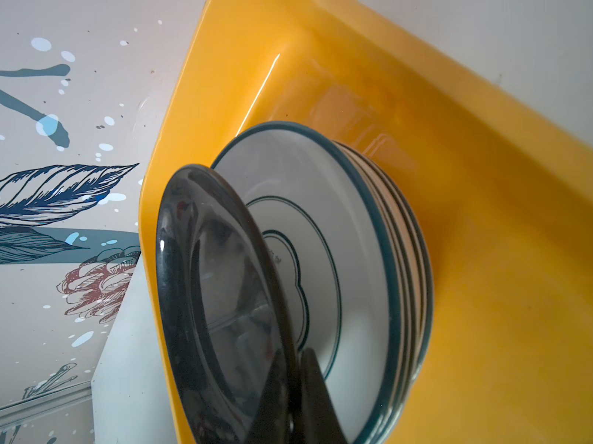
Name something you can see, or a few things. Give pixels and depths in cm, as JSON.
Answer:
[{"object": "all-black plate", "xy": [217, 291], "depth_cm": 14.8}]

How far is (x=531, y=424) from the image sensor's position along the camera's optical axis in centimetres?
10.8

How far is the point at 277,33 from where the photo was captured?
7.68 inches

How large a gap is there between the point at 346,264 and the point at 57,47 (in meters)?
0.361

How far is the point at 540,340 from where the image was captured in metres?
0.107

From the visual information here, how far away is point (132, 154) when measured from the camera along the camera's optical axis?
0.368 m

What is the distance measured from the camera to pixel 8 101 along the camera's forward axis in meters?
0.267

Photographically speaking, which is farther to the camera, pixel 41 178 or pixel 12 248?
pixel 12 248

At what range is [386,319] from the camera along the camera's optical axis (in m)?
0.095

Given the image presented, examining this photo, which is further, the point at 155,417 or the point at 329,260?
the point at 155,417

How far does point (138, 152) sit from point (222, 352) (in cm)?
33.9

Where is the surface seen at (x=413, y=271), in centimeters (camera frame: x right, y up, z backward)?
(4.8, -1.9, -10.2)

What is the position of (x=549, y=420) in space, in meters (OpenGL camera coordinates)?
(0.105, -0.077, -0.105)

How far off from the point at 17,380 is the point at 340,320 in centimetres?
89.8

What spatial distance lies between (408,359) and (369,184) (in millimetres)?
65

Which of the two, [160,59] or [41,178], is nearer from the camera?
[160,59]

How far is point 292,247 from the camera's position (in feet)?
0.456

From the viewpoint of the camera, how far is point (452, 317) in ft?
0.425
